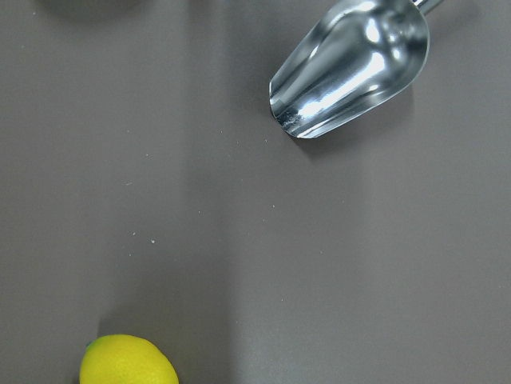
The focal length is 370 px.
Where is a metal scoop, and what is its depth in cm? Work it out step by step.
Position in the image: (352, 63)
Endpoints: (316, 24), (395, 95)
Apparent size = sqrt((395 - 316)^2 + (95 - 24)^2) = 106 px
Actual size: about 9.5 cm
Depth = focal length * actual size / apparent size = 370 * 9.5 / 106 = 33.2 cm
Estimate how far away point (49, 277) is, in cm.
34.8
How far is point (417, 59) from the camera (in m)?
0.31
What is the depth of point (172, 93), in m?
0.36
